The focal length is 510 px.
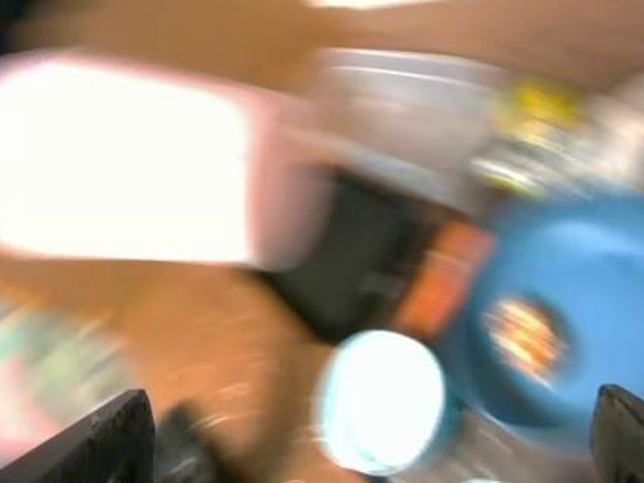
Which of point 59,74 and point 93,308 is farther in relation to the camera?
point 93,308

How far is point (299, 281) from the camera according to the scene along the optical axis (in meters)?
0.69

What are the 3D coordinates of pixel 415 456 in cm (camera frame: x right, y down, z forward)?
(8.1, 18.5, 43.3)

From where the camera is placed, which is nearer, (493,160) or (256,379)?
(493,160)

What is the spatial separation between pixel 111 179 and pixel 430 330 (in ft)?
1.15

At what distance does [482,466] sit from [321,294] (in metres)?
0.30

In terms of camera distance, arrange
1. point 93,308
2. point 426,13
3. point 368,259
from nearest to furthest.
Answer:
1. point 368,259
2. point 426,13
3. point 93,308

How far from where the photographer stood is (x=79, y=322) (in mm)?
1008

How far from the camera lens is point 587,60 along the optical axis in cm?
52.7

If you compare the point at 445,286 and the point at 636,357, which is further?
the point at 445,286

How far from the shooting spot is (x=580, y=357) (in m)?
0.38

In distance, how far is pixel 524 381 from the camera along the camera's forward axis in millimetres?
399

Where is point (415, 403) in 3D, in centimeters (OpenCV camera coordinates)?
(8.5, 14.5, 45.2)

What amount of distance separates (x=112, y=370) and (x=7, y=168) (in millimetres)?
824

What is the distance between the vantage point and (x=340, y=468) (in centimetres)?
49.5

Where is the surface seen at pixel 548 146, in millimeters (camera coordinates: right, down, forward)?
(224, -94, 485)

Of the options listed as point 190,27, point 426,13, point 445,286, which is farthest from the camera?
point 190,27

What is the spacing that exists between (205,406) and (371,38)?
2.185 ft

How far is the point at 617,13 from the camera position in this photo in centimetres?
52.8

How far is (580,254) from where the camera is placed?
1.347ft

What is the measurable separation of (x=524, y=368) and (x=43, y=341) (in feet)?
2.97

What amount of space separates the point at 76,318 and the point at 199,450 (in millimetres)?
505

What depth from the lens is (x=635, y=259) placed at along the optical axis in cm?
37.5
